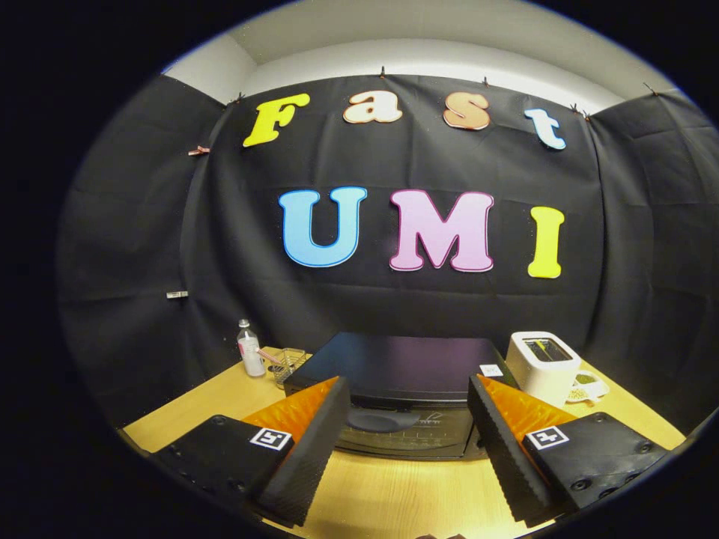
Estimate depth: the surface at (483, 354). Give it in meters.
0.344 m
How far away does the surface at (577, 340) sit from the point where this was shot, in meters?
0.695 m
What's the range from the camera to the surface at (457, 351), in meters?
0.370 m
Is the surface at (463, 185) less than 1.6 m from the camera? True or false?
true
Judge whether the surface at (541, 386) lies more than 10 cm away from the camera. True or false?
true
